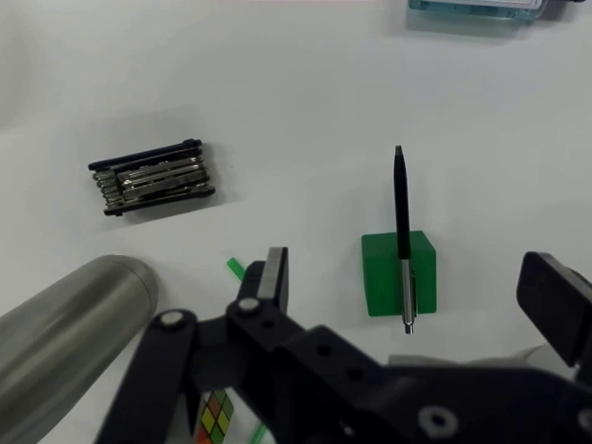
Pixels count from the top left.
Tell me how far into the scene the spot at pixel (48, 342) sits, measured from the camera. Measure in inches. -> 10.2 in, roughly.
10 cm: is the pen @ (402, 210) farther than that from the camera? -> Yep.
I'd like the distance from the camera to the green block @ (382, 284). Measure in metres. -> 0.303 m.
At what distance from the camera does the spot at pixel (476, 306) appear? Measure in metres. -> It's 0.355 m away.
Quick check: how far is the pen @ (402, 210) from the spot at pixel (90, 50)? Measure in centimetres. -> Best guess: 26.4 cm.
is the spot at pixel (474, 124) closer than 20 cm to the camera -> Nope.
